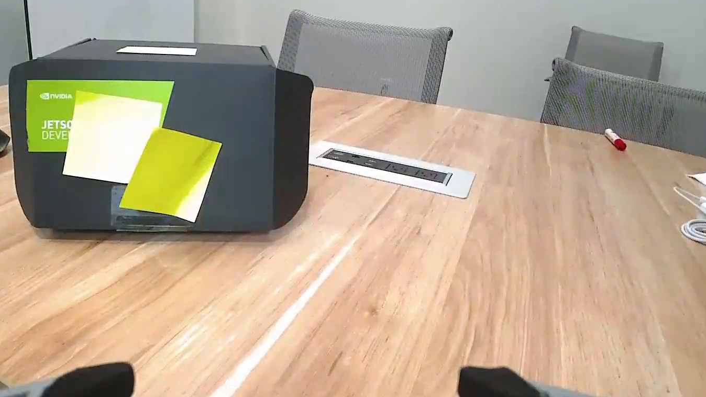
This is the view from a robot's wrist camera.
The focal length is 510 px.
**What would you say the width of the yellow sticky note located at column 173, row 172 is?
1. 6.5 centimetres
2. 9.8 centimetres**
1

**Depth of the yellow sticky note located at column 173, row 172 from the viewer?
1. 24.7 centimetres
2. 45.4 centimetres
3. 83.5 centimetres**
2

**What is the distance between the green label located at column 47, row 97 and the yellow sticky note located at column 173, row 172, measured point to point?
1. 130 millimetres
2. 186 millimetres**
1

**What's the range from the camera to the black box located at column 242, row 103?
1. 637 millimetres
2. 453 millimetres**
2

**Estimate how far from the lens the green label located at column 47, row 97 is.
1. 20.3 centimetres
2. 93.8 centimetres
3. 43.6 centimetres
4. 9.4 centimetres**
3

